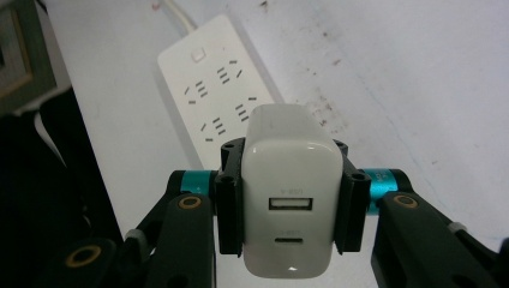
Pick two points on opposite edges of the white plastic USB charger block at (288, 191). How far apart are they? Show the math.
Actual size ≈ 2.9 cm
Edges: (244, 191), (339, 191)
Size in pixels = 339 − 244 = 95 px
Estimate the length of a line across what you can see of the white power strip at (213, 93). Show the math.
Actual size ≈ 8.5 cm
Edges: (180, 112), (257, 70)
Size in pixels = √((257 − 180)² + (112 − 70)²) = 88 px
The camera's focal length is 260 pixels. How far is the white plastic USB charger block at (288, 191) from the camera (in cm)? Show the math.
Depth = focal length × actual size ÷ size in pixels = 260 × 2.9 ÷ 95 = 7.9 cm
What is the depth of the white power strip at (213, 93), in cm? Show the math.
Depth = focal length × actual size ÷ size in pixels = 260 × 8.5 ÷ 88 = 25.1 cm
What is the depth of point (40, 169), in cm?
39.5
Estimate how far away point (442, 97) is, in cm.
22.5
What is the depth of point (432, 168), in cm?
22.0
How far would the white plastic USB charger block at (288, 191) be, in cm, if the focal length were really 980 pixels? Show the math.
Depth = focal length × actual size ÷ size in pixels = 980 × 2.9 ÷ 95 = 29.9 cm
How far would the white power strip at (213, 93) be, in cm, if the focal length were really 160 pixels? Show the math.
Depth = focal length × actual size ÷ size in pixels = 160 × 8.5 ÷ 88 = 15.5 cm
